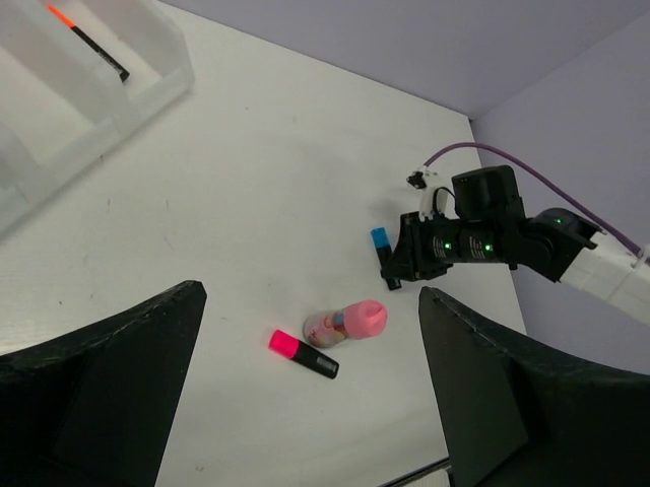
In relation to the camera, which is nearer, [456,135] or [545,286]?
[545,286]

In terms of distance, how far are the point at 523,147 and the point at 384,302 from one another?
1.817 feet

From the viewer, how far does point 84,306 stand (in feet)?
1.309

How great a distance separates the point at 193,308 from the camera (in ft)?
0.460

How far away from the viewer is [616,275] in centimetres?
40.5

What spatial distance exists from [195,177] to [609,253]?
19.04 inches

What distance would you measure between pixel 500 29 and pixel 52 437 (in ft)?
2.820

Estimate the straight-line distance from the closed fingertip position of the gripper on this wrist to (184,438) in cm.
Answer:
35.3

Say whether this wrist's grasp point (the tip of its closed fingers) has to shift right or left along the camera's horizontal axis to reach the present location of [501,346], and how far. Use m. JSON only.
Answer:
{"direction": "right", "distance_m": 0.045}

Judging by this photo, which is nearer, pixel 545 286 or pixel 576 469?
pixel 576 469

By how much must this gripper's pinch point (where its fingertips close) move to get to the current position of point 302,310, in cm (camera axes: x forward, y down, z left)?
(39.6, 7.0, 2.5)

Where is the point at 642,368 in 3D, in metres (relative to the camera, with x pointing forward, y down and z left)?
(0.719, 0.222, -0.579)

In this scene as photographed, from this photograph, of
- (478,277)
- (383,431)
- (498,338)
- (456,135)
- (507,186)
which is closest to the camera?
(498,338)

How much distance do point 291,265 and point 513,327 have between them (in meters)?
0.532

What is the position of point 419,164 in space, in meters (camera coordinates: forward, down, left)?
(0.807, -0.167, -0.192)

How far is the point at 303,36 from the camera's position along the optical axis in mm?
665

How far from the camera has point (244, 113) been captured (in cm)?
58.8

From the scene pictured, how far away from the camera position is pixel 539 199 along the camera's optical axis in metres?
0.878

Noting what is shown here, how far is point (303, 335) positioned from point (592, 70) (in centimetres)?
78.6

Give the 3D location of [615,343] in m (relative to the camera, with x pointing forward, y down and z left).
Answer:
(0.752, 0.184, -0.555)

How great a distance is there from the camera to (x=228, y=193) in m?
0.533

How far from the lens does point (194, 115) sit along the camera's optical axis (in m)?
0.539

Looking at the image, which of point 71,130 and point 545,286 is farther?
point 545,286

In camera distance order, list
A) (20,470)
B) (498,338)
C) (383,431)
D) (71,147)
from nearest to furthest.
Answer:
(20,470)
(498,338)
(71,147)
(383,431)

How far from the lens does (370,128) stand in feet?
2.456

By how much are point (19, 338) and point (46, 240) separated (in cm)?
9.6

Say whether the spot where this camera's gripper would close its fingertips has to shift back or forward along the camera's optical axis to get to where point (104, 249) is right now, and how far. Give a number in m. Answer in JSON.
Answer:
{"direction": "forward", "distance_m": 0.276}
